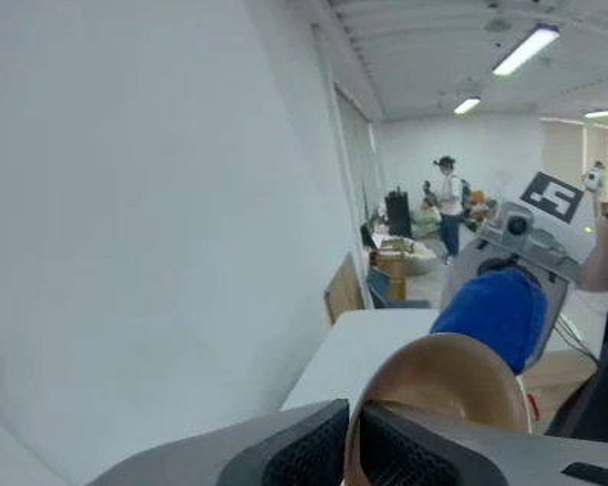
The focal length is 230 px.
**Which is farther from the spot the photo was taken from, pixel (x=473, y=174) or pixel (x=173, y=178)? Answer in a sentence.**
Of pixel (x=473, y=174) and pixel (x=173, y=178), the one sitting further away is pixel (x=473, y=174).

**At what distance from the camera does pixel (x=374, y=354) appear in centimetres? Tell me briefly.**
Pixel (x=374, y=354) lies at roughly 61.5 cm from the camera.

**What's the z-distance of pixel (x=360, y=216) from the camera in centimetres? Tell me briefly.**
The camera's distance to pixel (x=360, y=216) comes out to 317.2 cm.

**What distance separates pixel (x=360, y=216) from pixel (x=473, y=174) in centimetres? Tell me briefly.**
The distance of pixel (x=360, y=216) from pixel (x=473, y=174) is about 343.6 cm.

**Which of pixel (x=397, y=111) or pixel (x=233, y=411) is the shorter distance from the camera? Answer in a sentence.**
Between pixel (x=397, y=111) and pixel (x=233, y=411), the one more in the foreground is pixel (x=233, y=411).

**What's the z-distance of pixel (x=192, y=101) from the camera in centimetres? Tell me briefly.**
Pixel (x=192, y=101) is at a depth of 54.9 cm.

